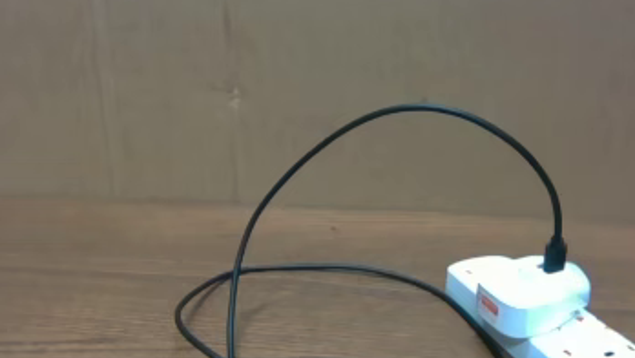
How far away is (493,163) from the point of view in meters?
0.609

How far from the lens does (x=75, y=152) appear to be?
2.183 feet

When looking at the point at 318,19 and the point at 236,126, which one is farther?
the point at 236,126

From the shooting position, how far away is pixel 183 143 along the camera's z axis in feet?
2.118

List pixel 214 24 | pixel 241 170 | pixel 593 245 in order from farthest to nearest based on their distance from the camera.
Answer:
pixel 241 170, pixel 214 24, pixel 593 245

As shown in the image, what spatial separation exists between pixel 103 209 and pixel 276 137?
8.37 inches

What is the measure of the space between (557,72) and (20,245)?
54.5 centimetres

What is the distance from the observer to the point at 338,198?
64.3 cm

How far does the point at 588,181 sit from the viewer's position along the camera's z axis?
1.979ft

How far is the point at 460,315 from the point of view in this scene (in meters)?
0.455

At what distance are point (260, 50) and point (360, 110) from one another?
0.117 metres

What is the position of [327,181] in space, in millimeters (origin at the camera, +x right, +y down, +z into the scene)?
(10, 4, 639)

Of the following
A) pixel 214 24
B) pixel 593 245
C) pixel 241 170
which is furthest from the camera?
pixel 241 170

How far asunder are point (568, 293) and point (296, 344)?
18.7 centimetres

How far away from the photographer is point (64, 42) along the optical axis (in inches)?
24.62

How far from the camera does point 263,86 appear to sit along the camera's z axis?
2.015ft

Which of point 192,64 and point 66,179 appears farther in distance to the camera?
point 66,179

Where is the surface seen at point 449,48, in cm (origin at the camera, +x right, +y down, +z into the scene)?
(12.5, -12.3, 58.0)

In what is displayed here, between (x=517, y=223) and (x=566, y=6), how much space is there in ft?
0.684

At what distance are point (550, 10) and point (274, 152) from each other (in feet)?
0.969

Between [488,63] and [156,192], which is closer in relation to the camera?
[488,63]

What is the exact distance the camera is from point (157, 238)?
58.3 cm

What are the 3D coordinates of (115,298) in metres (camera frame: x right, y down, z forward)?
(-0.168, 0.099, 0.479)
